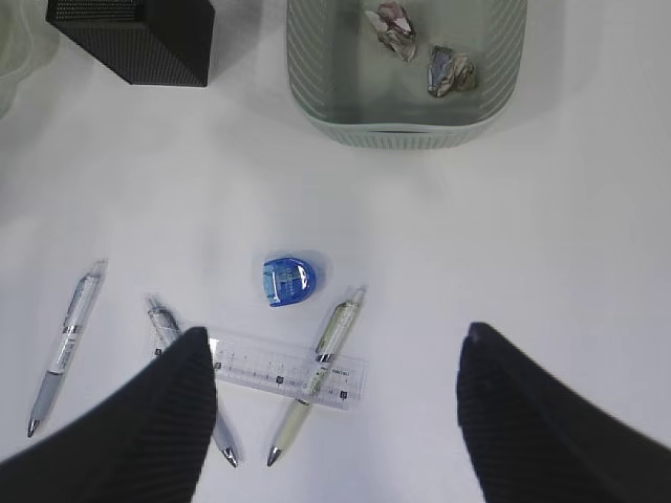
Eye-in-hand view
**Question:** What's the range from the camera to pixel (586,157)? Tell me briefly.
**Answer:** Looking through the camera, pixel (586,157) is about 16 inches away.

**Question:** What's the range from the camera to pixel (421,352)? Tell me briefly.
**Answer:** Looking through the camera, pixel (421,352) is about 16 inches away.

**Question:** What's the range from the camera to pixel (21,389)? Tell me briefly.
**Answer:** Looking through the camera, pixel (21,389) is about 17 inches away.

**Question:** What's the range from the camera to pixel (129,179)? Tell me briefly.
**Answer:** Looking through the camera, pixel (129,179) is about 18 inches away.

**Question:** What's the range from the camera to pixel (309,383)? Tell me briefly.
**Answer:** Looking through the camera, pixel (309,383) is about 15 inches away.

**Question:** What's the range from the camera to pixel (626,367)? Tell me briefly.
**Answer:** Looking through the camera, pixel (626,367) is about 15 inches away.

